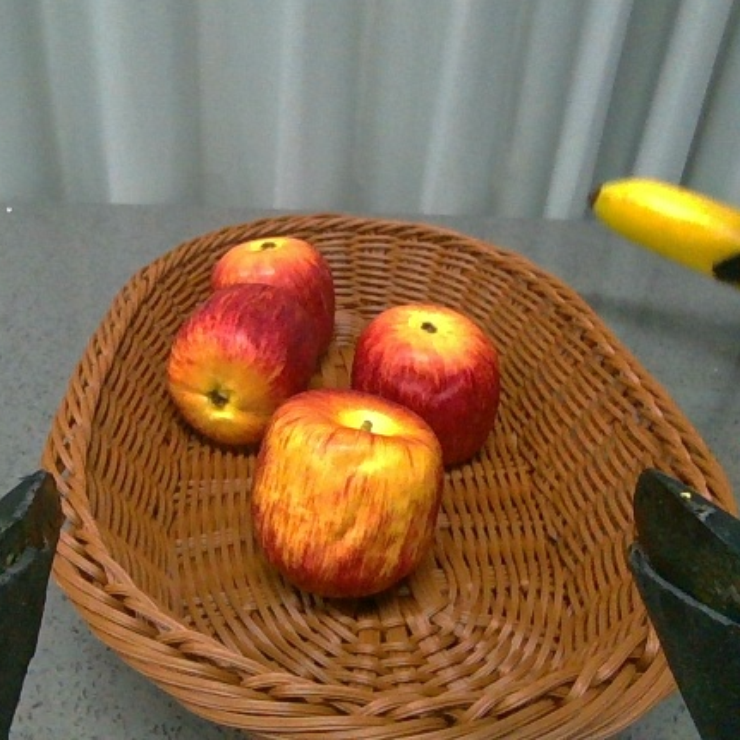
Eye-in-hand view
Do you know how far the fingertips are from the apple basket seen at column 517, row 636, in mm? Digits only.

177

